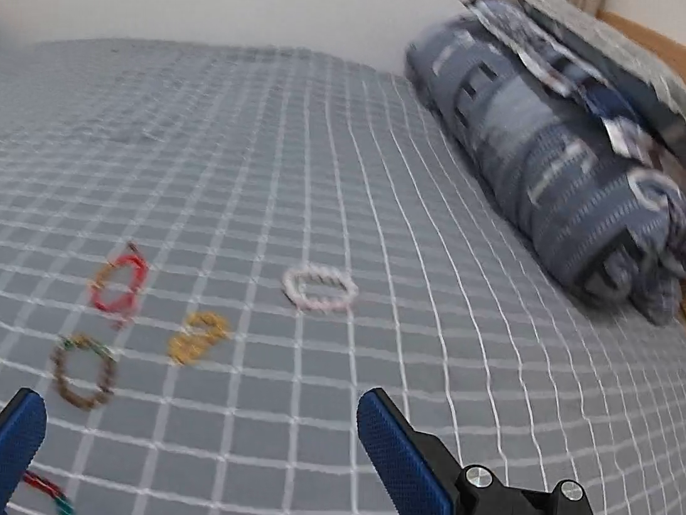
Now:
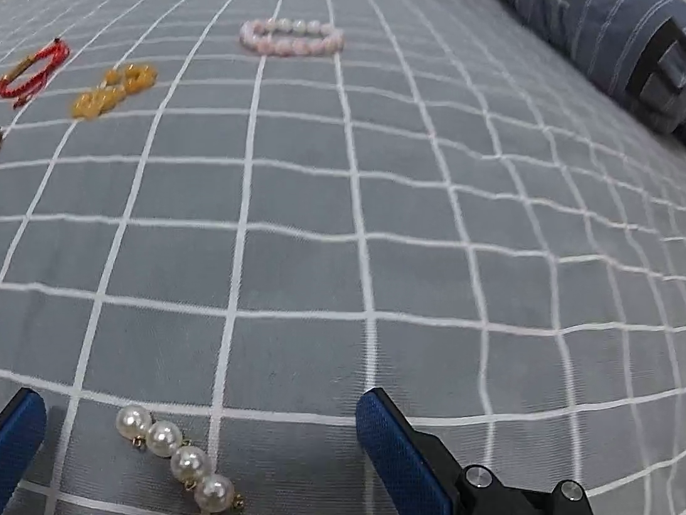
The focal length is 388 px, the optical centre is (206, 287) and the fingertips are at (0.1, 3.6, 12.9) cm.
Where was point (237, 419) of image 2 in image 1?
out of view
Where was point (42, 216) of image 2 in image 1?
[169, 447]
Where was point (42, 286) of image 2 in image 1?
[177, 495]
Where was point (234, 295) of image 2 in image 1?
[288, 505]
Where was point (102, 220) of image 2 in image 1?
[210, 456]
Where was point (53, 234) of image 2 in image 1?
[178, 460]
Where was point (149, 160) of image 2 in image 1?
[234, 413]
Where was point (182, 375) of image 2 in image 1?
out of view
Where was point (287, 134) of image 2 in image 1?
[318, 398]
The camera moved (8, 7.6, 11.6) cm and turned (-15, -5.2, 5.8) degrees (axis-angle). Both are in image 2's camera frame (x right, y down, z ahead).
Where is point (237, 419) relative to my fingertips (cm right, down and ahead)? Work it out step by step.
In image 1: out of view, so can't triangulate
Estimated depth ≈ 11.6 cm
Right of the camera ≈ 1.0 cm
Down from the camera ≈ 4.1 cm
Offset = (right, down, depth) - fingertips = (1.0, 4.1, 11.6) - (0.1, 3.6, 12.9) = (0.9, 0.5, -1.3) cm
Would closing now pinch that exact spot? yes
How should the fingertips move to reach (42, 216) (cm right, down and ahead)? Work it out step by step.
In image 1: (169, 447)
Lens distortion: noticeable, but triangulation still works here
Corrected for the turn = (169, 447) rotated by (15, 5.2, -5.8) degrees = (216, 338)
Shift in x = 216 - 42 = 174 px
Pixels from centre = 216 - 206 = 10 px
Depth = (focal length · move right - pixels from centre · move ahead) / shift = (388 · 8 - 10 · 11.6) / 174 = (3104 - 116) / 174 = 2988 / 174 = 17.2 cm
Right of the camera ≈ -7.8 cm
Down from the camera ≈ -3.4 cm
Offset = (right, down, depth) - fingertips = (-7.8, -3.4, 17.2) - (0.1, 3.6, 12.9) = (-7.9, -7.0, 4.3) cm
Would closing now pinch that exact spot? no
